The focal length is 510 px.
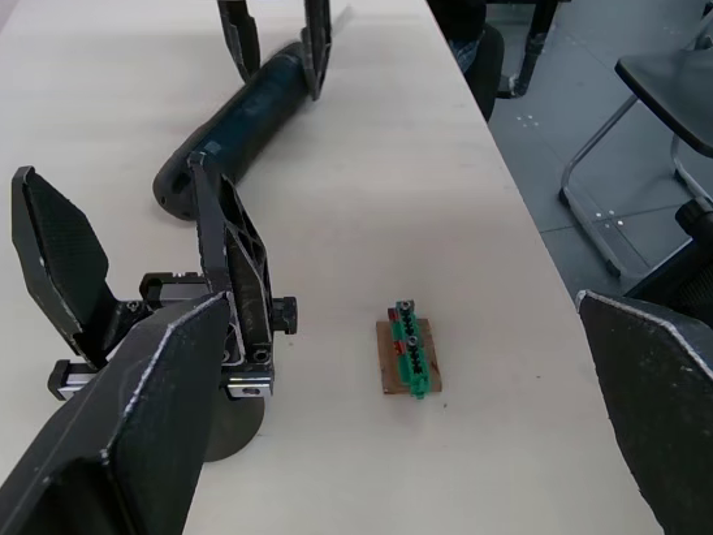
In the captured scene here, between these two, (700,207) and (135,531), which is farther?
(700,207)

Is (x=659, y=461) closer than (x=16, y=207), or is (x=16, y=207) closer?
(x=659, y=461)

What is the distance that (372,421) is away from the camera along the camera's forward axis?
0.229 metres

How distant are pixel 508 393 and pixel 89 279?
180 millimetres

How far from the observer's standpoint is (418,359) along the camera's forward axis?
23.3cm

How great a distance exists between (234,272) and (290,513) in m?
0.111

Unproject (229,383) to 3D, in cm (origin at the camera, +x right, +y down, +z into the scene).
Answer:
(-4.3, 3.9, 17.3)

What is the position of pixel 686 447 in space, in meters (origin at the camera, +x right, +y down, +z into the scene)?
(0.045, 0.025, 0.069)

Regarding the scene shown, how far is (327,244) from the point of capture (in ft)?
0.973

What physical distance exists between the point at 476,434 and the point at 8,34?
0.513 m

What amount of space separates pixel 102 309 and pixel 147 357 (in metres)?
0.116

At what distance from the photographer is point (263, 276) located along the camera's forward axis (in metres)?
0.165

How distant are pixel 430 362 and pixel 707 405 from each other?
0.185 metres

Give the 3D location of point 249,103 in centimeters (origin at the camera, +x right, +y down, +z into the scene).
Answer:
(-6.8, -10.4, 32.8)

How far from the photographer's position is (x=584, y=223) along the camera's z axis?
118.5cm

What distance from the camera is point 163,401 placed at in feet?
0.226

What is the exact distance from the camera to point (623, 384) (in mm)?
84

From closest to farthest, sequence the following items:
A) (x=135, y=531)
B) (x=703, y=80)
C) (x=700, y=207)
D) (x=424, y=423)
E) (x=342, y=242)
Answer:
(x=135, y=531) < (x=424, y=423) < (x=342, y=242) < (x=700, y=207) < (x=703, y=80)

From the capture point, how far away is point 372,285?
0.912 ft

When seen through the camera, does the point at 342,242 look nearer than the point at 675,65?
Yes

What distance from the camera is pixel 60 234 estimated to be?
14.5cm

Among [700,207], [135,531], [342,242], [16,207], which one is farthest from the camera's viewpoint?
[700,207]

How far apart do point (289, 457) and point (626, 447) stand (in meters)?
0.161
